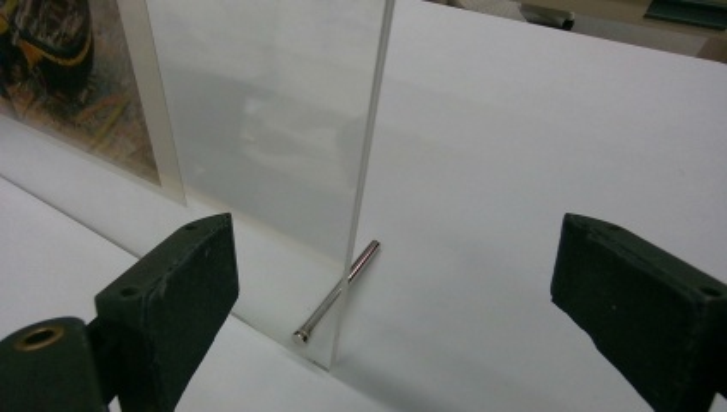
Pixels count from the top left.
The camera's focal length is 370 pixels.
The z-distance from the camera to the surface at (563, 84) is 0.33 m.
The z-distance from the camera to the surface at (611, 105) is 0.31 m.
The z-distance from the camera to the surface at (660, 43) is 1.66 m.
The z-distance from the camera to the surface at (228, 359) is 0.16 m.
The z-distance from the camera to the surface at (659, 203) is 0.23 m.
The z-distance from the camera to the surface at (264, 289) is 0.18 m.
